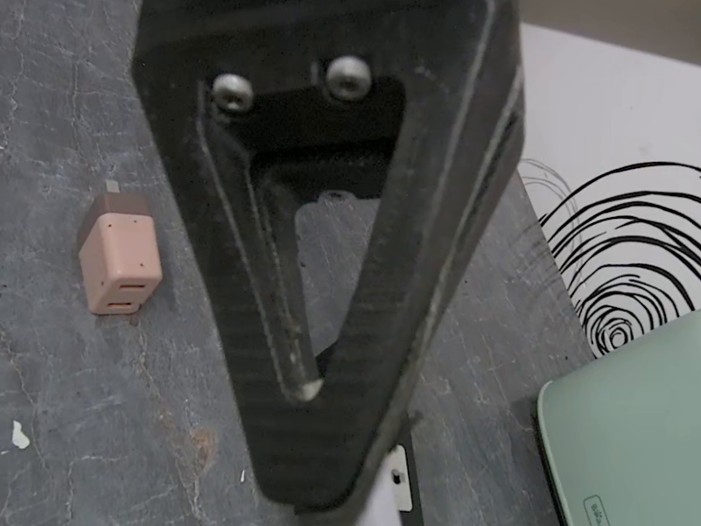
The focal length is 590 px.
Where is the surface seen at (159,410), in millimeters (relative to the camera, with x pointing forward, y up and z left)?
(296, -69, 95)

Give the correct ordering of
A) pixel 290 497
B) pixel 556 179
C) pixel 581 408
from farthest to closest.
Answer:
pixel 556 179, pixel 581 408, pixel 290 497

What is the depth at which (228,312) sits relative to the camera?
0.315ft

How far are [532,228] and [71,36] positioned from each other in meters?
0.478

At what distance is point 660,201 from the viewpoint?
601 mm

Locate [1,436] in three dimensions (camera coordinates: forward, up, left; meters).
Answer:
(0.251, -0.068, 0.146)

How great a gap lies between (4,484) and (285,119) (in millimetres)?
220

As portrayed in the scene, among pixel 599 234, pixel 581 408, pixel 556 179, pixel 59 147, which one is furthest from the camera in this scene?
pixel 556 179

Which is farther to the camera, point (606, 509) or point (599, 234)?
point (599, 234)

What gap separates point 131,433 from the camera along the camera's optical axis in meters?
0.283

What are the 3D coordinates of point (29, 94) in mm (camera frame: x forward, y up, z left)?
(344, 90, 184)

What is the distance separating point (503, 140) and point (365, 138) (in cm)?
2.6

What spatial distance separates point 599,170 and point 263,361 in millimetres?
650

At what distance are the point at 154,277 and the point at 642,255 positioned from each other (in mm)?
514

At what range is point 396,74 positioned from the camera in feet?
0.286

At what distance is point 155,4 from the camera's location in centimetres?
10.3

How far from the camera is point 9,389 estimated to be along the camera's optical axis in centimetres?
26.1

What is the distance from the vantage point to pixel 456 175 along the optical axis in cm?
8.6

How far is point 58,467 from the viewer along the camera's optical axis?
0.257 metres

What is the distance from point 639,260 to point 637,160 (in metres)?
0.103

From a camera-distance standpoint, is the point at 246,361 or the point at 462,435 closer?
the point at 246,361

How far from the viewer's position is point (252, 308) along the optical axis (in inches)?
3.71

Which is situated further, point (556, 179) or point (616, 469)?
point (556, 179)
